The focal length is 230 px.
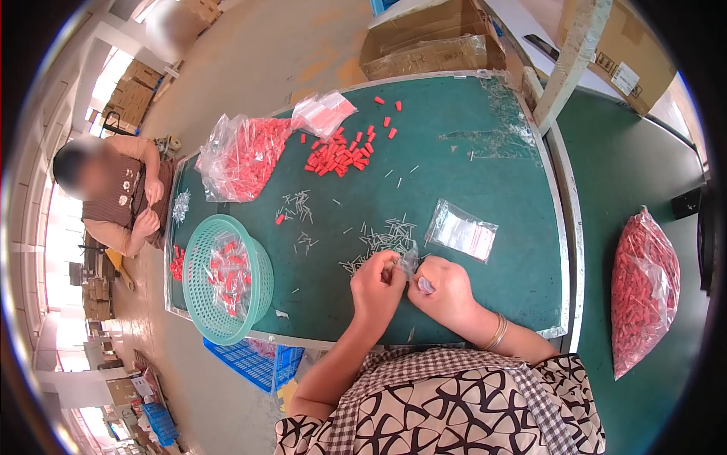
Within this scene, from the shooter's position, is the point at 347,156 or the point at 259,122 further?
the point at 259,122

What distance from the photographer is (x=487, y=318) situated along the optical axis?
288 millimetres

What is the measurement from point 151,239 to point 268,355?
0.987 metres

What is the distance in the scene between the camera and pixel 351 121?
46.5 centimetres

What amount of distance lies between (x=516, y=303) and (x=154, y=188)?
104.4 centimetres

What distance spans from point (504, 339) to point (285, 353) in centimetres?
103.3

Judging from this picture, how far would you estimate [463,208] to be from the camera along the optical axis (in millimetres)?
375

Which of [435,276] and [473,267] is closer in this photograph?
[435,276]

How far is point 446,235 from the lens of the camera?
0.373 m

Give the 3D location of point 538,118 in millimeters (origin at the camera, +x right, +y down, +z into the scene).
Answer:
(364, -248, 331)

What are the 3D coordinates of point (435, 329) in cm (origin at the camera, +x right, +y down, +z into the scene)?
(12.5, 15.8, 36.7)

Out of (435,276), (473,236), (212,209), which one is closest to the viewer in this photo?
(435,276)

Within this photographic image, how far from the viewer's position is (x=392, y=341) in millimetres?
384

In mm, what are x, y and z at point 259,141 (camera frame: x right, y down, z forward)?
(-254, -236, 493)

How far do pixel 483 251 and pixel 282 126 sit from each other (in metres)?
0.521

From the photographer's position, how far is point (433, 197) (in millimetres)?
393

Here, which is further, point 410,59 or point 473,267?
point 410,59

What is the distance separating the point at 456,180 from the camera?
0.387 meters

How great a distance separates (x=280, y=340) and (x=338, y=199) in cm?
32.4

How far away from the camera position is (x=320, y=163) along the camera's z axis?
0.463 m

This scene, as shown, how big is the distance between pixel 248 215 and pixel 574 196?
72.8 centimetres

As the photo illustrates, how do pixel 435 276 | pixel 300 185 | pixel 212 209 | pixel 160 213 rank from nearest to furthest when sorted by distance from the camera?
1. pixel 435 276
2. pixel 300 185
3. pixel 212 209
4. pixel 160 213

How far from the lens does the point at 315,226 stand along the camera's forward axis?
45.8 centimetres
